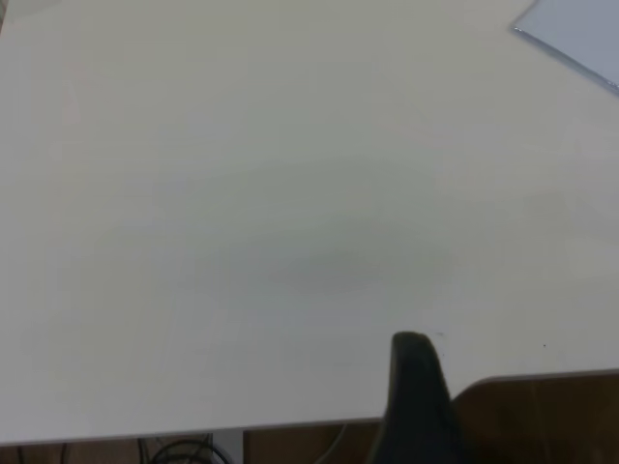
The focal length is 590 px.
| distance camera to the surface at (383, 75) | 59.3cm. |
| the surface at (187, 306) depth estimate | 49.7cm. |
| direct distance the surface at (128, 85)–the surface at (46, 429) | 33.3cm. |
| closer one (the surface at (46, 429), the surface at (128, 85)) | The surface at (46, 429). |
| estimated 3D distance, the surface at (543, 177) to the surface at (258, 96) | 28.0cm. |
